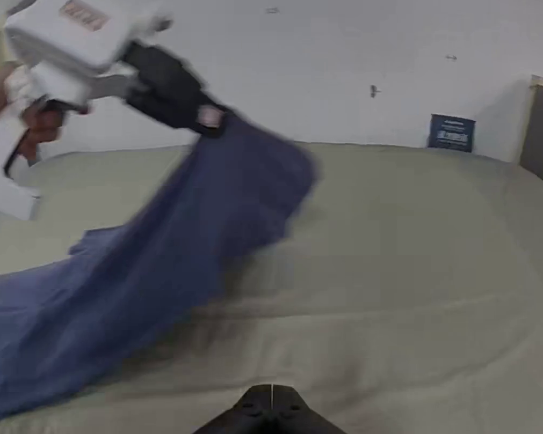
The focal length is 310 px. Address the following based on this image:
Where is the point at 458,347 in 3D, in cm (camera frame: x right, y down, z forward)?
(22.3, 14.9, 29.3)

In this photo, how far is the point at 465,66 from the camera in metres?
0.846

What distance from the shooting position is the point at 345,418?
9.44 inches

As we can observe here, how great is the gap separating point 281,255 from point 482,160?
0.820m

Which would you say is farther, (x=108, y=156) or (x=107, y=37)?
(x=108, y=156)

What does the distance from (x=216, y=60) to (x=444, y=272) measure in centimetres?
97.9

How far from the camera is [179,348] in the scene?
32.0cm

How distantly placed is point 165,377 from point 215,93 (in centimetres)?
99.1

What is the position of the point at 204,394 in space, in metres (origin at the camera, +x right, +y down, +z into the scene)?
(-0.070, 0.179, 0.269)

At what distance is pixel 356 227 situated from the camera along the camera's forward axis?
0.526 m

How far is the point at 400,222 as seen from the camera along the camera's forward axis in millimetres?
534

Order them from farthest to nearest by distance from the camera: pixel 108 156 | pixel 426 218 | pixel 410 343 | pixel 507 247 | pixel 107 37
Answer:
1. pixel 108 156
2. pixel 426 218
3. pixel 507 247
4. pixel 410 343
5. pixel 107 37

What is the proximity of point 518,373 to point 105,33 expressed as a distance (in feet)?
1.714

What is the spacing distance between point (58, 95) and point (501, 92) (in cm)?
123.5

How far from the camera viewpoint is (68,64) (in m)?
0.178

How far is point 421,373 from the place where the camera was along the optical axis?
273 mm

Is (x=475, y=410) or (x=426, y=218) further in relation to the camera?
(x=426, y=218)

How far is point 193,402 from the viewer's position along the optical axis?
0.262 meters

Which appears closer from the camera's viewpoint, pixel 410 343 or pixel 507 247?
pixel 410 343

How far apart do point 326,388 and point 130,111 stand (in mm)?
1221

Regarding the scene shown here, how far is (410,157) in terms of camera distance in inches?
33.82

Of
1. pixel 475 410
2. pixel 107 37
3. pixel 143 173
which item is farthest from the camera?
pixel 143 173

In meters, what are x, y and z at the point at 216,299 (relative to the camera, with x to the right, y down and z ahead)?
(-0.074, 0.108, 0.389)
